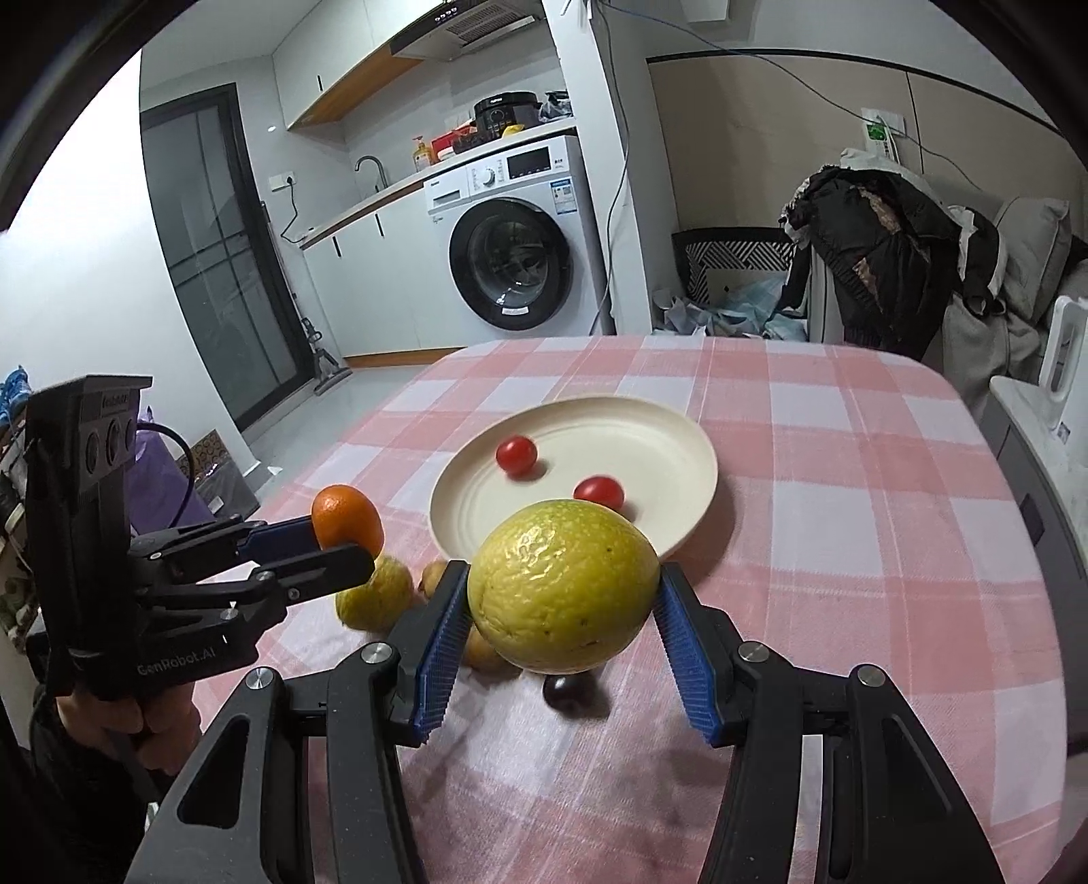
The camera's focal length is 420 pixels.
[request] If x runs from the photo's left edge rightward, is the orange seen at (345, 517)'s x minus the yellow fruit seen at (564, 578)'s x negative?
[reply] yes
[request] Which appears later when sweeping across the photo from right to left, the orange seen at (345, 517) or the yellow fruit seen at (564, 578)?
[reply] the orange
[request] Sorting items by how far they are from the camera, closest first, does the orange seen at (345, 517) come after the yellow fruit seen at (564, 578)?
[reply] yes
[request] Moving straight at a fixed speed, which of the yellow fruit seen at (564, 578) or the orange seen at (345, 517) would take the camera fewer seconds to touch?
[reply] the yellow fruit
